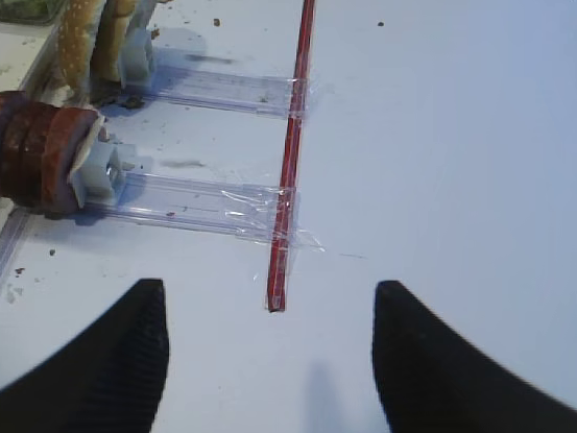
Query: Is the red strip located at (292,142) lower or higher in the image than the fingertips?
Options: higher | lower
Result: higher
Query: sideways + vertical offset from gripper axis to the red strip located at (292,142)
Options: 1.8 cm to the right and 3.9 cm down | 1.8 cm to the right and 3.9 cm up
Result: 1.8 cm to the right and 3.9 cm down
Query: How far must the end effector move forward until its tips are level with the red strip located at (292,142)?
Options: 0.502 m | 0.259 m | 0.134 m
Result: 0.259 m
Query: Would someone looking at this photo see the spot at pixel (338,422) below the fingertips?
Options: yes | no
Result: yes
